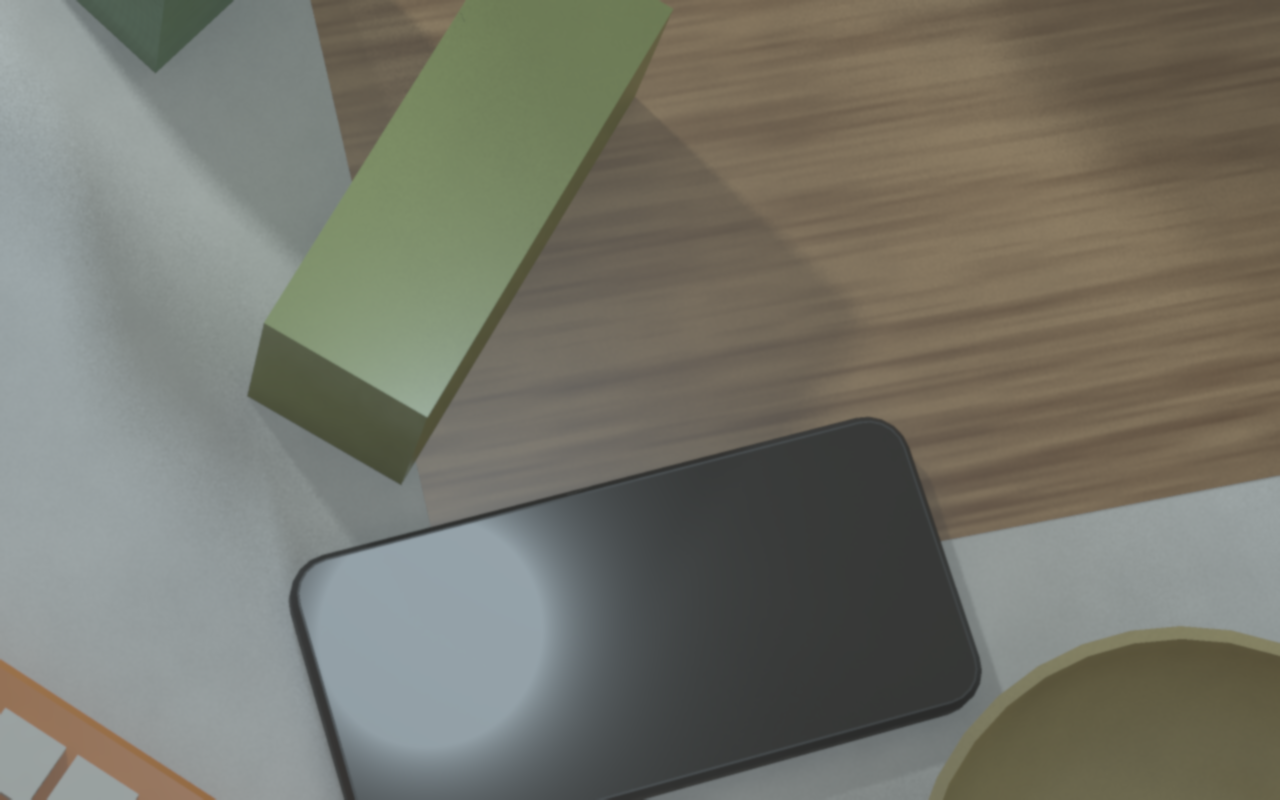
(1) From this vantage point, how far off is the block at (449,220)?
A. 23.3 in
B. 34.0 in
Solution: B. 34.0 in
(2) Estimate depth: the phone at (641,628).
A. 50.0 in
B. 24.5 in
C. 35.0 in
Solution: C. 35.0 in
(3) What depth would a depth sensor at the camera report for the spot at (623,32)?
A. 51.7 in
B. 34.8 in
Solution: B. 34.8 in
